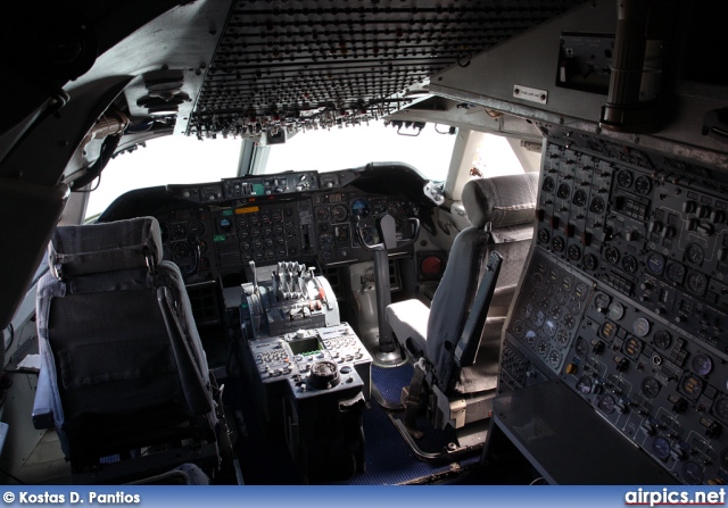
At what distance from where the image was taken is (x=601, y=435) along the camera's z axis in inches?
95.7

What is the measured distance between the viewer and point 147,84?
6.33ft

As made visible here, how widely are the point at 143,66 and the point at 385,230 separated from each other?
3.26 metres

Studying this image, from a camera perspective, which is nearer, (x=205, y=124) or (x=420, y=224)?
(x=205, y=124)

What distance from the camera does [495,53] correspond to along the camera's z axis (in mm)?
2207

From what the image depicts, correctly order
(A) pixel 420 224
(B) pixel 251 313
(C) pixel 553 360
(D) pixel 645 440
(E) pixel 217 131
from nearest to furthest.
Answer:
1. (D) pixel 645 440
2. (C) pixel 553 360
3. (E) pixel 217 131
4. (B) pixel 251 313
5. (A) pixel 420 224

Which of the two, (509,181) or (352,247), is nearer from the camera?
(509,181)

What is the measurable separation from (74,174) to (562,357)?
236 cm

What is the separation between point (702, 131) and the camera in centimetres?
158

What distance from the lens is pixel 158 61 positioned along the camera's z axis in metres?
1.64

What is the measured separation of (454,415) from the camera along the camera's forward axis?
11.4 feet

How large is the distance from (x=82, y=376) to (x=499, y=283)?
2.18 m

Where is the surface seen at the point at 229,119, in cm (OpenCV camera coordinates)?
(-71, -71, 311)

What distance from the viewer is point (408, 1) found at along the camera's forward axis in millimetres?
1638

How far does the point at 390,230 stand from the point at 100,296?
254 centimetres

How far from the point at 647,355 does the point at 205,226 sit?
12.0 feet

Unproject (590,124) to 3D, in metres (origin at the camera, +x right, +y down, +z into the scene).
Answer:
(0.75, -0.43, 1.96)

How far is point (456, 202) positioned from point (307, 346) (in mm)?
1888

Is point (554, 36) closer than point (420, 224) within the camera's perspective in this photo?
Yes

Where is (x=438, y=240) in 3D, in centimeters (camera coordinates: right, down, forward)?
(68, -12, 540)

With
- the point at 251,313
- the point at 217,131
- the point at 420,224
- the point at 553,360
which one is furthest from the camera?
the point at 420,224

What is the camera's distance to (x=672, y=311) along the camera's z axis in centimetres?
219

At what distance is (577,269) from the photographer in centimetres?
271
